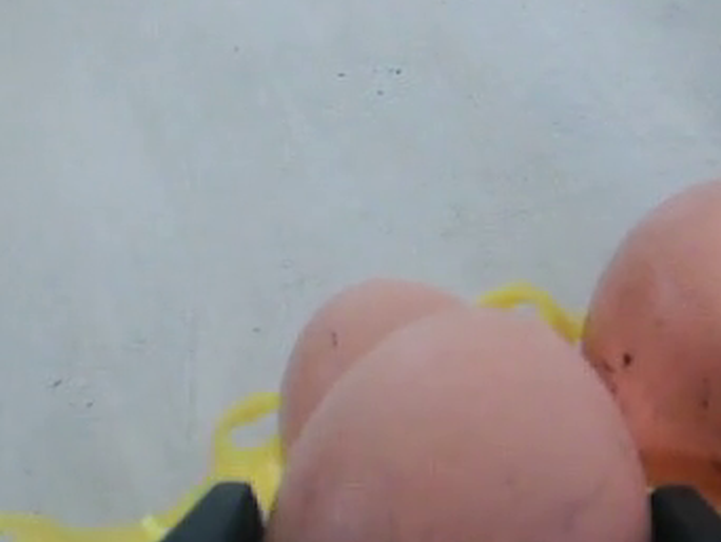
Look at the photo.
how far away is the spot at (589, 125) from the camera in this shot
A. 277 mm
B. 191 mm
A
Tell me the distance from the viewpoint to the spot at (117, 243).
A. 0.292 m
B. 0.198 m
A
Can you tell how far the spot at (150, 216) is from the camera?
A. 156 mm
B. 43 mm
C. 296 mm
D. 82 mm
C
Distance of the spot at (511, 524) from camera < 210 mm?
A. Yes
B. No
A
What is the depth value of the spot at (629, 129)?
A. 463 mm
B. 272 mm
B
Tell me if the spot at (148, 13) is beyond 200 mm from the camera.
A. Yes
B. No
A
